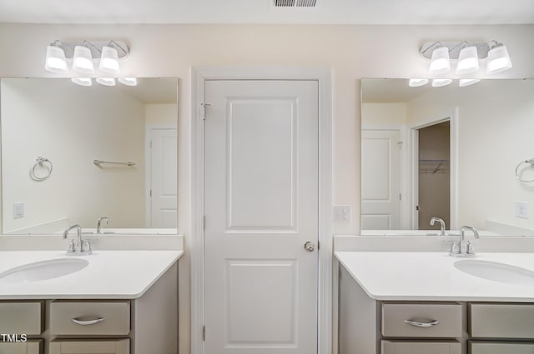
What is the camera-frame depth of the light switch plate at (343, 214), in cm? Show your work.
Edges: (333, 213), (350, 213)
Physical span across the view ≈ 11.6 cm
Apparent span = 350 - 333 = 17 px
Focal length ≈ 270 px
Depth = focal length · physical span / apparent span = 270 · 11.6 / 17 = 184.2 cm
